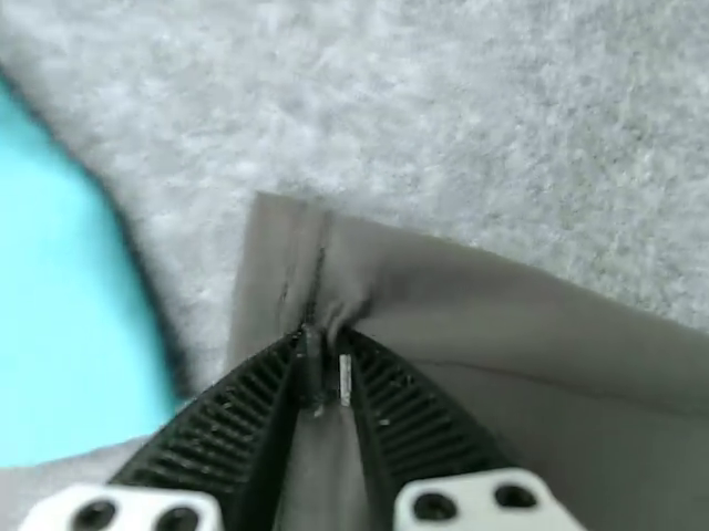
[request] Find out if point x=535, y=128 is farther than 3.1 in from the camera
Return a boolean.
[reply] True
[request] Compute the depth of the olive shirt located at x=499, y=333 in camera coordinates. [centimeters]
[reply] 13.2 cm
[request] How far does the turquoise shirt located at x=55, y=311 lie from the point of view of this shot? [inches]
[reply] 4.8 in
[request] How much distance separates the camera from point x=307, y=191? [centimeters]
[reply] 13.0 cm
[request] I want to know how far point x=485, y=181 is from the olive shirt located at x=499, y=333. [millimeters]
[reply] 40 mm
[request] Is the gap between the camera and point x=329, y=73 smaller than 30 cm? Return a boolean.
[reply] True
